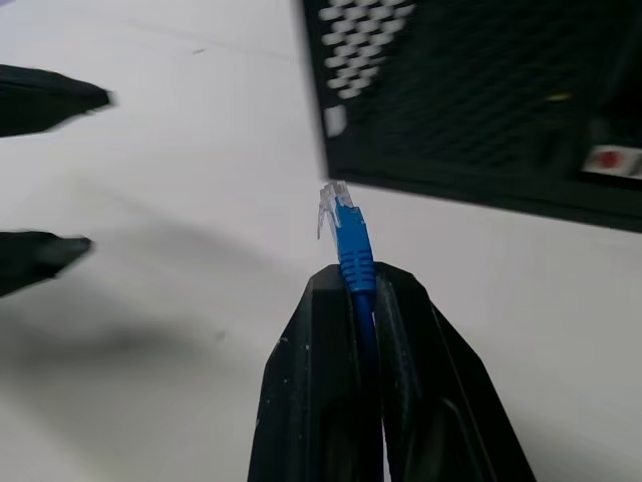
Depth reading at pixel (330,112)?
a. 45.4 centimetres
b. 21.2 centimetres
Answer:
b. 21.2 centimetres
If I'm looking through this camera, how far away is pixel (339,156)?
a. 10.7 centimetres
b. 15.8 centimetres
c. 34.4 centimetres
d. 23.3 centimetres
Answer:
d. 23.3 centimetres
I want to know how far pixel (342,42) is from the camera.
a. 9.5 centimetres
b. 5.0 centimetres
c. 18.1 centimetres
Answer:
c. 18.1 centimetres
